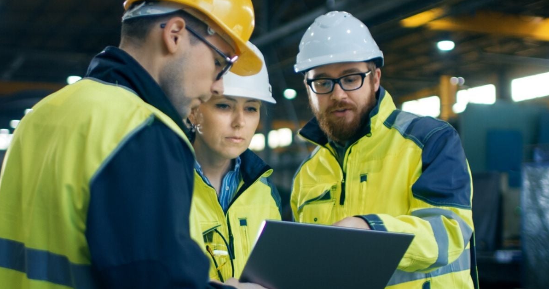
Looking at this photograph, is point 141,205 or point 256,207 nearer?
point 141,205

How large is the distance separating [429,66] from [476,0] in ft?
43.9

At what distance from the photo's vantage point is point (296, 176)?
286 cm

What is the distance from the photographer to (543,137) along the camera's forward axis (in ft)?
19.6

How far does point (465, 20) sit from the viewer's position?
11122 mm

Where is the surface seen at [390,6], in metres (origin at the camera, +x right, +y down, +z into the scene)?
(1.41, -1.68, 7.19)

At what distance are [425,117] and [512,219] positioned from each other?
359 centimetres

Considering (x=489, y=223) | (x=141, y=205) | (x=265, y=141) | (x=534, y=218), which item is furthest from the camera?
(x=265, y=141)

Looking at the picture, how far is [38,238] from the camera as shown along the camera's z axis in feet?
4.16

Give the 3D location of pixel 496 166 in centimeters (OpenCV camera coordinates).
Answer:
(228, 22, 609)

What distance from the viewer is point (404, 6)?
6932mm

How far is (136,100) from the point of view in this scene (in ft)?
4.15

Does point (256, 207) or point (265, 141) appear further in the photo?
point (265, 141)

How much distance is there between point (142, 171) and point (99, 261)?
0.19 meters

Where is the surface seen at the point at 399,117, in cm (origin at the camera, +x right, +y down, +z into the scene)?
(51, -11, 244)

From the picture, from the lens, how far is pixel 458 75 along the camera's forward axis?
1998 centimetres

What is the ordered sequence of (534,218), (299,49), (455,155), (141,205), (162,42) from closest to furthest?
1. (141,205)
2. (162,42)
3. (455,155)
4. (299,49)
5. (534,218)

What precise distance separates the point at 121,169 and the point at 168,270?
22 cm

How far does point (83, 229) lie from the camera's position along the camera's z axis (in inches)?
47.3

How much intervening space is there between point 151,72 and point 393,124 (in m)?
1.26

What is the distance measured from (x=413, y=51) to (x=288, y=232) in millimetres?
17064

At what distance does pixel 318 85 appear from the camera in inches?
104

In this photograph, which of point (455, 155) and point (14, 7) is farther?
point (14, 7)
